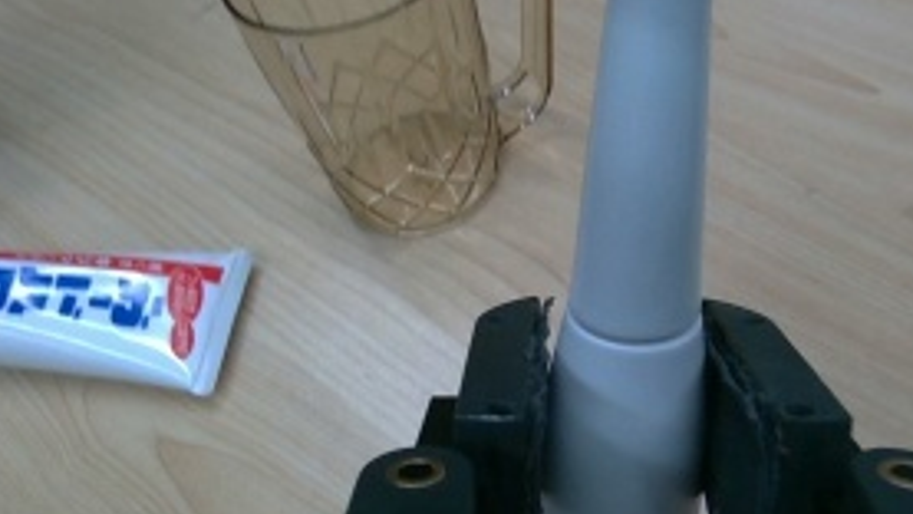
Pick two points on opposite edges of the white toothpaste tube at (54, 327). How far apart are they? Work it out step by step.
Real span ≈ 4.3 cm
Endpoints: (54, 255), (54, 370)
Span in pixels = 370 - 255 = 115 px
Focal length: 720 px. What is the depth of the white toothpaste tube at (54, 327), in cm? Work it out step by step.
Distance from the camera = focal length · real span / span in pixels = 720 · 4.3 / 115 = 26.9 cm
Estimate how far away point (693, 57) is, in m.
0.08
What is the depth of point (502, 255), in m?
0.28
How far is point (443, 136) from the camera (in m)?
0.25
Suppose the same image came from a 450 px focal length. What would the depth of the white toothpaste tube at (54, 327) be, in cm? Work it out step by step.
Distance from the camera = focal length · real span / span in pixels = 450 · 4.3 / 115 = 16.8 cm
